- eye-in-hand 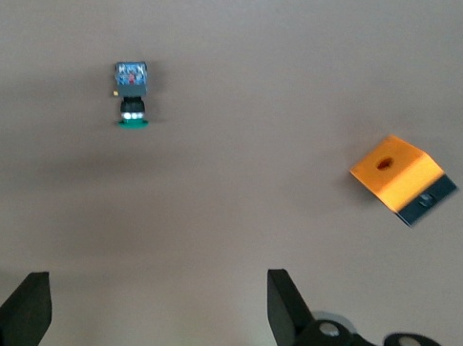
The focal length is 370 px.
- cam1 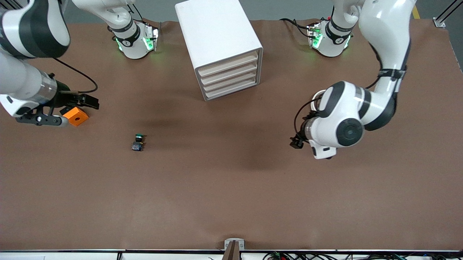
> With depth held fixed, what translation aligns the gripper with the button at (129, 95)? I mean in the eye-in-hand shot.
About 4.8 cm left and 8.4 cm up.
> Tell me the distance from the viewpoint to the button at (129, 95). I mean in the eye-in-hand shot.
Roughly 42.7 cm from the viewpoint.
